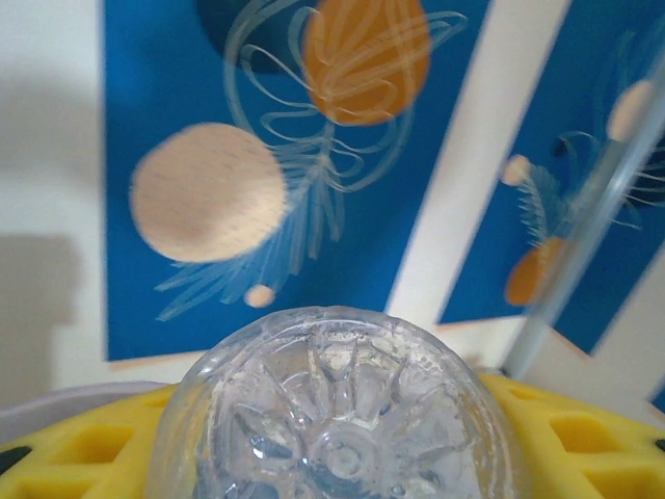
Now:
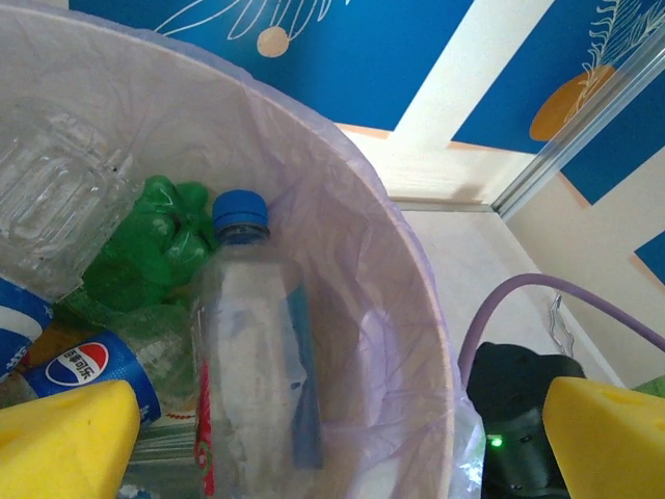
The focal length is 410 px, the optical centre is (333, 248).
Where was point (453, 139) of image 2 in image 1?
[441, 323]
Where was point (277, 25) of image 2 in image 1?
[259, 283]
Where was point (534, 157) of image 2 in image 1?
[520, 318]
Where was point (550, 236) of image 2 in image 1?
[564, 392]
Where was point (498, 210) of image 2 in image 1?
[505, 371]
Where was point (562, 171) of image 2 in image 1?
[555, 327]
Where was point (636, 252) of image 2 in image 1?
[651, 401]
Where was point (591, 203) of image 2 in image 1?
[589, 355]
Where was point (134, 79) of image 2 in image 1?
hidden
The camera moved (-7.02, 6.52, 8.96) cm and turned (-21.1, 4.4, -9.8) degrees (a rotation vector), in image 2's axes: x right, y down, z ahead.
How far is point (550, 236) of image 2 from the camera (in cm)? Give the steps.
Match in image 1: (564, 392)
Lens distortion: small
With the camera's turn undone = (564, 392) rotated by (21.1, -4.4, 9.8) degrees = (498, 264)
Disparity in x = 498 − 550 = -52 px
Pixels from centre = 498 − 333 = 165 px
Depth = (focal length × move right − pixels from centre × move ahead) ÷ disparity = (410 × (-7.02) − 165 × 8.96) ÷ (-52) = (-2878.2 − 1478.4) ÷ (-52) = -4356.6 ÷ (-52) = 83.8 cm
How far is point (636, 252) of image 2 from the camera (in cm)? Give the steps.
Match in image 1: (651, 401)
Lens distortion: small
With the camera's turn undone = (651, 401) rotated by (21.1, -4.4, 9.8) degrees = (567, 283)
Disparity in x = 567 − 636 = -69 px
Pixels from centre = 567 − 333 = 234 px
Depth = (focal length × move right − pixels from centre × move ahead) ÷ disparity = (410 × (-7.02) − 234 × 8.96) ÷ (-69) = (-2878.2 − 2096.64) ÷ (-69) = -4974.84 ÷ (-69) = 72.1 cm
